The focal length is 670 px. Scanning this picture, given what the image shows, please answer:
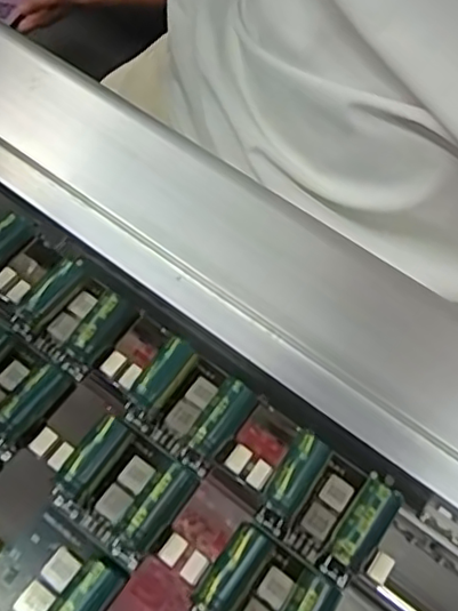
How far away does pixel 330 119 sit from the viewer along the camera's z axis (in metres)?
0.323

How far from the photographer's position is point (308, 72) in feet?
1.055

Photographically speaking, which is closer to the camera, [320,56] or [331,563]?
[331,563]

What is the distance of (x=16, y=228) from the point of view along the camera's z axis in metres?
0.201

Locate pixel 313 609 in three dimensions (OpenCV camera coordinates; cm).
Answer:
(1.9, 6.7, 15.7)

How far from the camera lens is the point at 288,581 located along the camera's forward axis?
163 millimetres

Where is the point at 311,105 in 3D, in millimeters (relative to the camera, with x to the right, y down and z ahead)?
(42, -102, 329)

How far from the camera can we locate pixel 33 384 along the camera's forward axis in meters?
0.180

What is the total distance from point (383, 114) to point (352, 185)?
4.3cm

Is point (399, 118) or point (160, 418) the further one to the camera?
point (399, 118)

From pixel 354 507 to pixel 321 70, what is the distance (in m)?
0.222

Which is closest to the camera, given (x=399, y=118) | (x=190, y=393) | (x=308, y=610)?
(x=308, y=610)

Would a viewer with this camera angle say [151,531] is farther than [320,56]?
No

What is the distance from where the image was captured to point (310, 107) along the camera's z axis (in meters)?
0.330

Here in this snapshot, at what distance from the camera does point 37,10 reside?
3.138 feet

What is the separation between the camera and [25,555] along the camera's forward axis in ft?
0.564

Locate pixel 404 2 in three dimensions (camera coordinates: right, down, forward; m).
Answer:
(0.074, -0.128, 0.263)

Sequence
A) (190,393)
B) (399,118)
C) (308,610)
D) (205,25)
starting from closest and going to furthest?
1. (308,610)
2. (190,393)
3. (399,118)
4. (205,25)

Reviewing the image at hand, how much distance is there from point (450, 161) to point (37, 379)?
0.703 ft

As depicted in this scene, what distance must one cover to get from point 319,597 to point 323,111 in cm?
23.4

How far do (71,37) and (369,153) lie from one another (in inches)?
41.44

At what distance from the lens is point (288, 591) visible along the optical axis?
0.162 meters

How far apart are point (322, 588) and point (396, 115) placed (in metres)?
0.214
